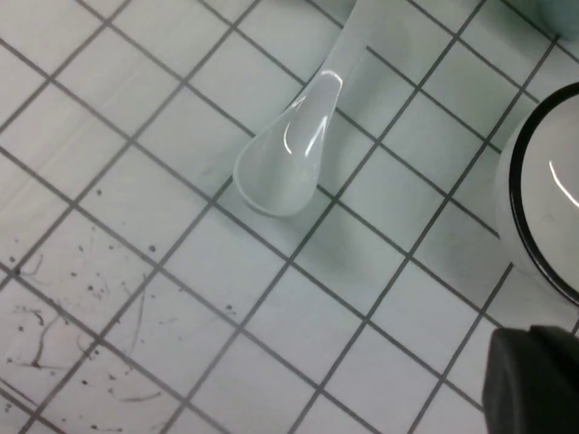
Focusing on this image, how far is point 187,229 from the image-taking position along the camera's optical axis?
26.6 centimetres

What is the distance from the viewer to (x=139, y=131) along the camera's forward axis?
0.895 feet

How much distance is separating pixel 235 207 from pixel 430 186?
4.07 inches

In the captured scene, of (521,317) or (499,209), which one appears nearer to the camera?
(499,209)

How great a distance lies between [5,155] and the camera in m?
0.262

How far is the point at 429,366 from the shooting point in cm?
26.8

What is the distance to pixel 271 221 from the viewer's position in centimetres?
27.2

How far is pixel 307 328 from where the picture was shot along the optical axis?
10.39 inches

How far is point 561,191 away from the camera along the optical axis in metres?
0.281

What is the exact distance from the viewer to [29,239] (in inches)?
10.04

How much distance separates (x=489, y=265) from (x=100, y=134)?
8.12 inches

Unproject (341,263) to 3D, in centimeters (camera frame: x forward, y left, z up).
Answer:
(27.3, -2.6, -2.3)

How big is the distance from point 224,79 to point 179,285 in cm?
10.6

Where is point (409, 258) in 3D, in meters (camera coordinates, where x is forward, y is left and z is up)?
(0.278, -0.061, -0.021)

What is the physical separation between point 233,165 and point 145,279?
0.069 meters

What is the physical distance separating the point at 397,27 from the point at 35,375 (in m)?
0.249

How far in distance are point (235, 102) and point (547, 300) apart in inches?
7.63

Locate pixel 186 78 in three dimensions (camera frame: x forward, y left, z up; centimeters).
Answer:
(28.2, 5.1, 7.0)

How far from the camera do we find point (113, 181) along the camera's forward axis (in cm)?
26.6

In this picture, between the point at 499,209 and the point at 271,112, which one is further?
the point at 271,112
